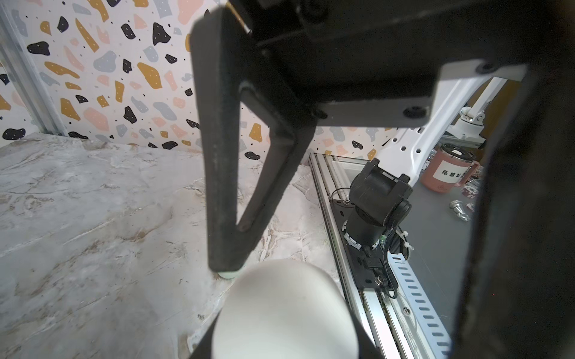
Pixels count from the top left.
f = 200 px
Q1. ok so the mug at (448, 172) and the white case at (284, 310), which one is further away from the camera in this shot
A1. The mug.

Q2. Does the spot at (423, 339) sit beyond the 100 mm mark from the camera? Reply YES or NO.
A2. YES.

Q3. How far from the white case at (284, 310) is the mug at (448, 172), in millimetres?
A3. 655 mm.

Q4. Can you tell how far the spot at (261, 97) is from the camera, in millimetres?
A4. 77 mm.

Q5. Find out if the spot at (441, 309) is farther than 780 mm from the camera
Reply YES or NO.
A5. NO.

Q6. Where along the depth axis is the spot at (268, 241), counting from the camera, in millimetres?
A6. 366 mm.

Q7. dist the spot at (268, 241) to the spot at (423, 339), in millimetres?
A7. 264 mm.

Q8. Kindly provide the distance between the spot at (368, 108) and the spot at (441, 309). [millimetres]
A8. 381 mm.

